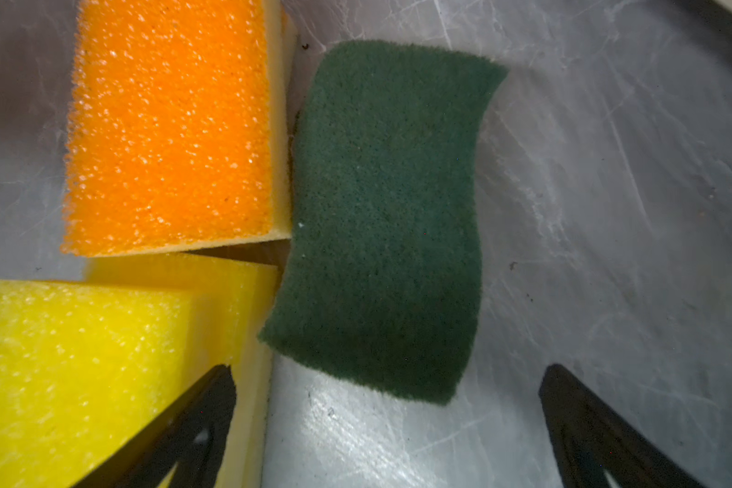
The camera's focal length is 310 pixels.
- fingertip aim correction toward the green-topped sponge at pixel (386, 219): left: 0.0 inches; up: 1.4 inches
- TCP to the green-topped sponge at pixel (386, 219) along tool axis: 1.1 inches
